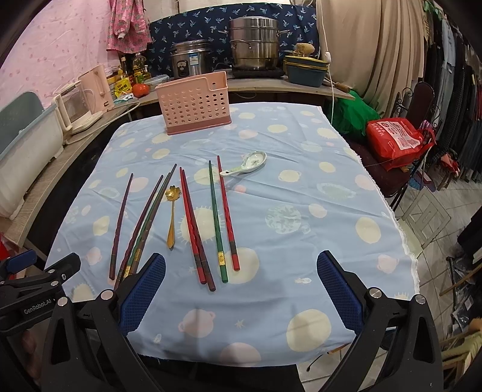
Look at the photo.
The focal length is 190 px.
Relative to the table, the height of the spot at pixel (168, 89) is 130 mm.
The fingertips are 95 mm off the table.
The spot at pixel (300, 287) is 0 mm above the table.
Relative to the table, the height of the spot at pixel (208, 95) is 93 mm.
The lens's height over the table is 215 mm.
